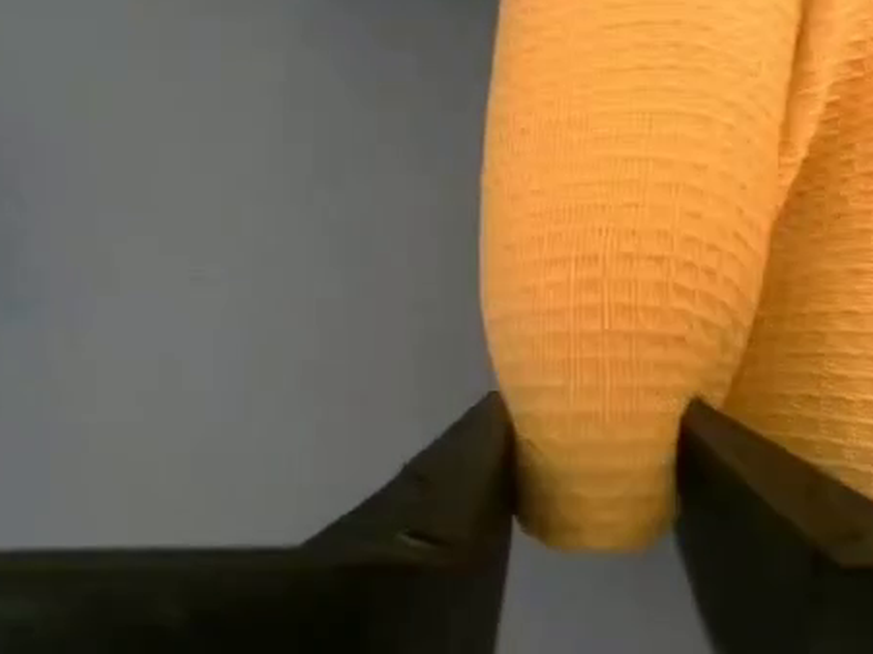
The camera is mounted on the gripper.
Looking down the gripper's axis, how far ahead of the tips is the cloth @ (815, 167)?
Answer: about 0.016 metres
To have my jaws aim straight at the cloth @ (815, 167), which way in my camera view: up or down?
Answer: up
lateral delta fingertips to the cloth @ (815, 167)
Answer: 0.039 metres right
